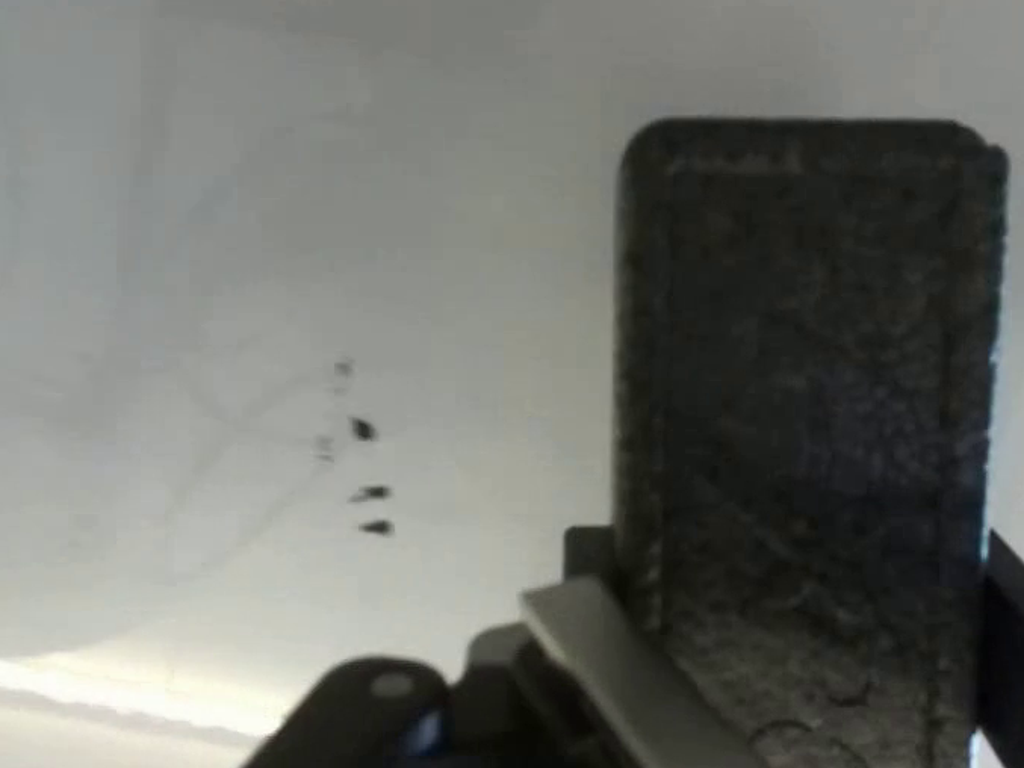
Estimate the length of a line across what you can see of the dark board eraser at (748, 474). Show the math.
Physical span ~ 4.8 cm
Endpoints: (614, 470), (986, 482)
Span in pixels = sqrt((986 - 614)**2 + (482 - 470)**2) = 372 px
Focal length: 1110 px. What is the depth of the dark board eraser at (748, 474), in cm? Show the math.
Depth = focal length * physical span / span in pixels = 1110 * 4.8 / 372 = 14.3 cm
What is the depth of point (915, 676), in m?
0.148
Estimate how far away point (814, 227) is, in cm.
13.8
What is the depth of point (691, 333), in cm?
14.0
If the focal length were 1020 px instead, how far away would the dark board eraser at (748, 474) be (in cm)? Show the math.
Depth = focal length * physical span / span in pixels = 1020 * 4.8 / 372 = 13.2 cm
